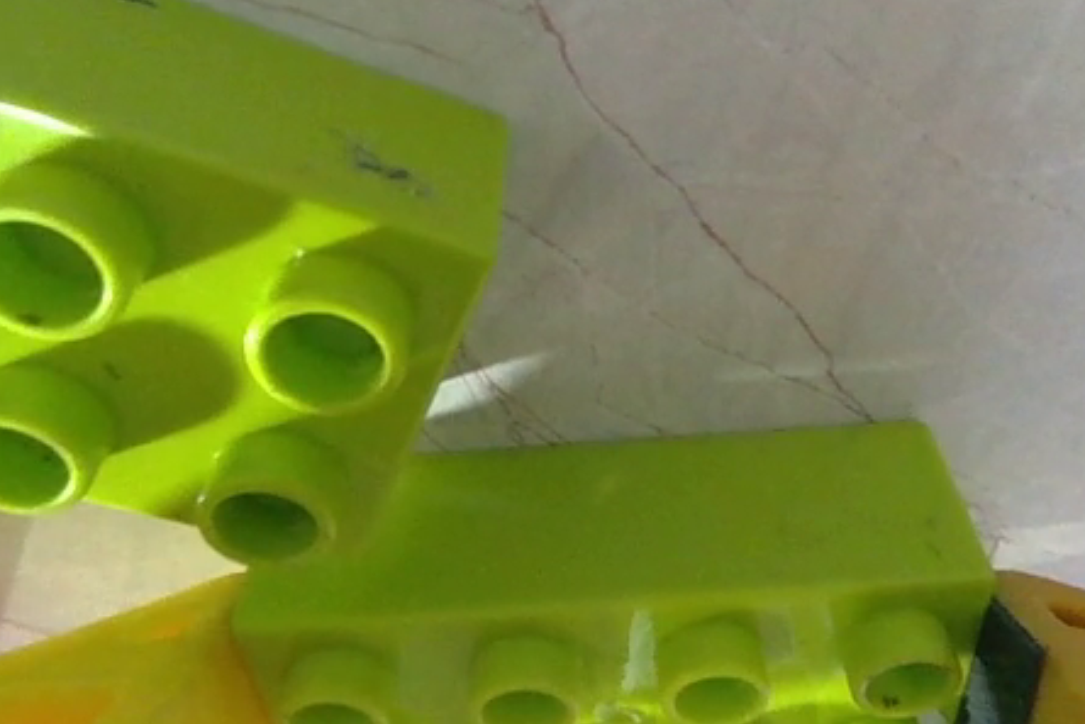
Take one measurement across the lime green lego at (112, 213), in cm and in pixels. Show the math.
Physical span ≈ 3.5 cm
Opposite edges: (4, 507), (189, 4)
Span in pixels = √((189 - 4)² + (507 - 4)²) = 536 px
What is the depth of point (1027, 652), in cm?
7.8
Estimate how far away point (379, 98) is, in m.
0.067
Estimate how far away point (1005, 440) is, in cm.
9.7
